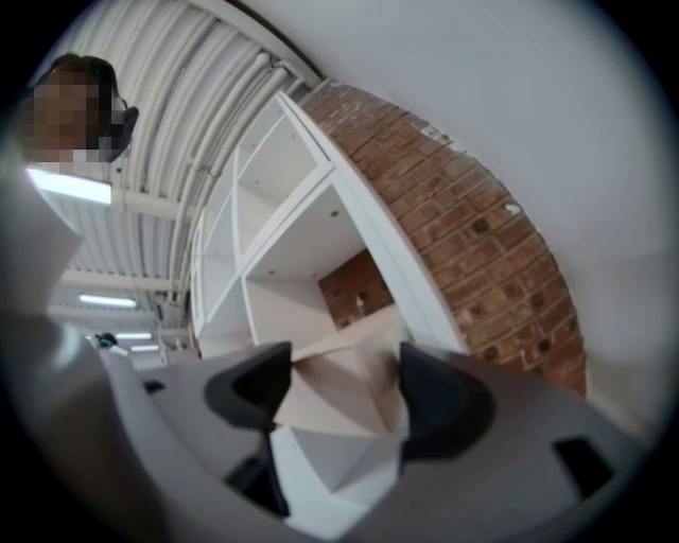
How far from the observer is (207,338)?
0.638m

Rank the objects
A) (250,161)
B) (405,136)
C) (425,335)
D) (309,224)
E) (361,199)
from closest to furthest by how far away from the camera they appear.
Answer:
(425,335), (361,199), (309,224), (250,161), (405,136)

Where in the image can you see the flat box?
(337, 383)

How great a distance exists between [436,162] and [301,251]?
0.458m

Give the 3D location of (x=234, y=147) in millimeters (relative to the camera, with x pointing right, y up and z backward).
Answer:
(-872, 979, -969)

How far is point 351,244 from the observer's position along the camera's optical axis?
34.5 centimetres

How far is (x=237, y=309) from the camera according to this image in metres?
0.465

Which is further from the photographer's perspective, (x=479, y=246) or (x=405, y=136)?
(x=405, y=136)

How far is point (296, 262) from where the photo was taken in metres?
0.321

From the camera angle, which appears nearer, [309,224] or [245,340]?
[309,224]

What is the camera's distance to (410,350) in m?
0.077

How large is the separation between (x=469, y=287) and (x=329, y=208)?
36.3 cm

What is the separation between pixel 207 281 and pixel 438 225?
2.814ft

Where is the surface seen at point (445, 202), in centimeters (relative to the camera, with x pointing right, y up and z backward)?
(27.4, 17.7, -36.7)

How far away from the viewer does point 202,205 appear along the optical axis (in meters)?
1.152

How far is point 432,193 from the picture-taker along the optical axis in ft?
1.268

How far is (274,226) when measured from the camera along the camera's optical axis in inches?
9.35

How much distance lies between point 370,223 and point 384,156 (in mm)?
489
